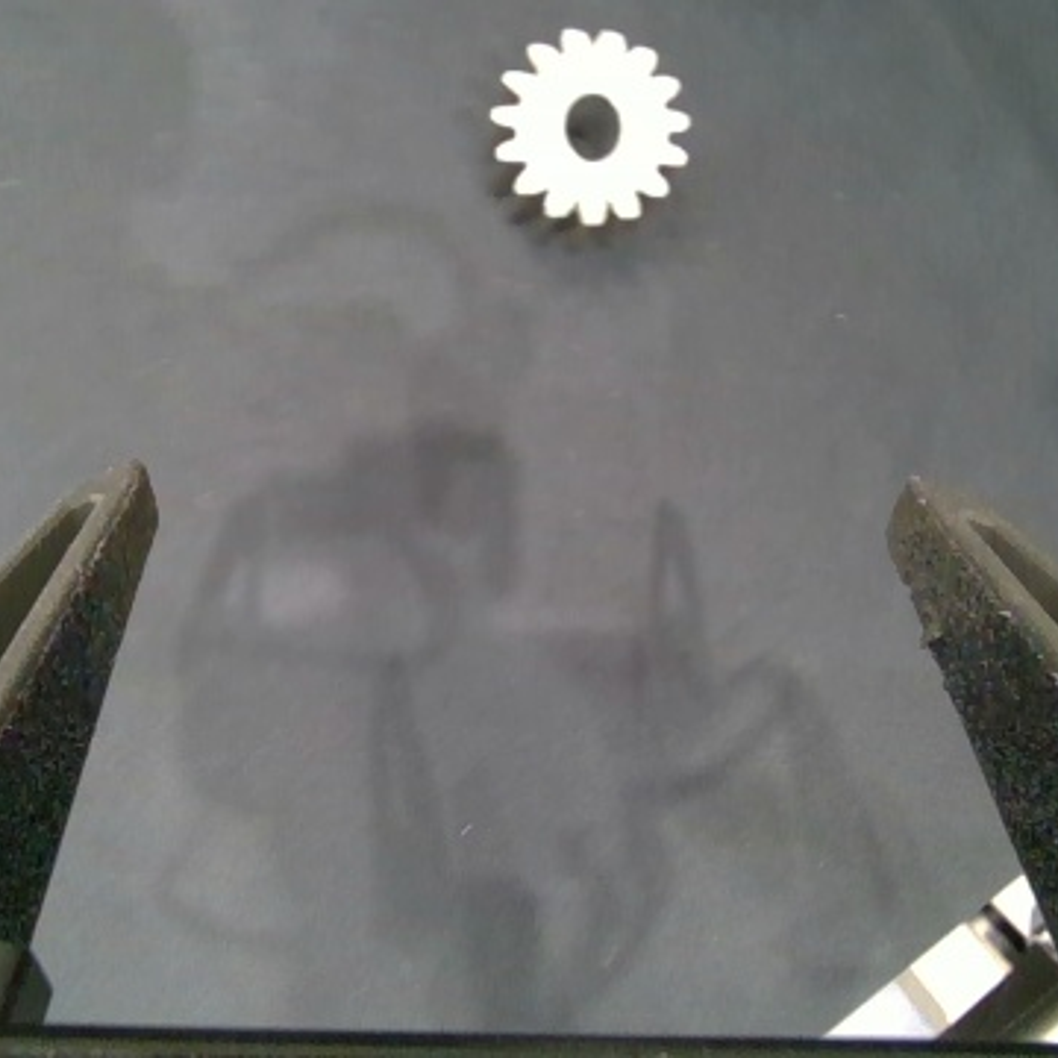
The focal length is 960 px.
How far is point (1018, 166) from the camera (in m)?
0.245
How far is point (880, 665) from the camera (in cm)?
25.4
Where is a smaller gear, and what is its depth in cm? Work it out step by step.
Pixel: (592, 72)
Endpoints: (506, 127), (686, 127)
Span in pixels = 686 - 506 = 180 px
Physical span ≈ 4.1 cm
Depth = focal length × physical span / span in pixels = 960 × 4.1 / 180 = 21.9 cm
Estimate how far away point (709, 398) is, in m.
0.243
